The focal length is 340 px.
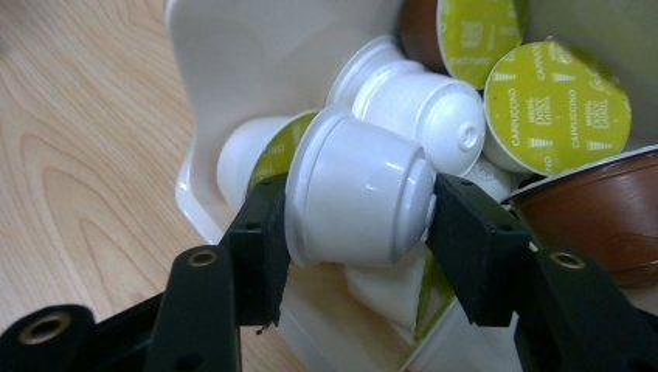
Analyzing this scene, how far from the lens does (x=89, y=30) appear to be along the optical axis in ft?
0.761

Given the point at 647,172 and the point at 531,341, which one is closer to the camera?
the point at 531,341

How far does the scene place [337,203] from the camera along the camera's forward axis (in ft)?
0.263

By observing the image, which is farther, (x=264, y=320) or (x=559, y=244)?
(x=559, y=244)

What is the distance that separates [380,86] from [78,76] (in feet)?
0.647

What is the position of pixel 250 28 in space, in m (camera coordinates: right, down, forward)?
(-0.022, -0.045, 0.096)

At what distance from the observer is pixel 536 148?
0.118 m

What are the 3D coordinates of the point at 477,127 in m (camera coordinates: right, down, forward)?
(0.052, -0.020, 0.117)

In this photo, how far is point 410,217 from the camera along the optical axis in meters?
0.080

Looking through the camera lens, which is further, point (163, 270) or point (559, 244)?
point (163, 270)

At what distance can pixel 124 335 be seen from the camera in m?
0.061

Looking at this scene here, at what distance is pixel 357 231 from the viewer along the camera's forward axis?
0.263 ft

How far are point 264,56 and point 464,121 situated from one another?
7.0cm

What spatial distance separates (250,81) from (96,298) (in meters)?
0.118

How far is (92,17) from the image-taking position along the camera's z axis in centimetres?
23.9

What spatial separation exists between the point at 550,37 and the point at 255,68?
117 mm

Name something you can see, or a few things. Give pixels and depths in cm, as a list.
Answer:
- white capsule (357, 189): 7.9 cm
- brown capsule (598, 222): 9.1 cm
- white tray (233, 62): 10.0 cm

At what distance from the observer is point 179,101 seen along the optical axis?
206 mm
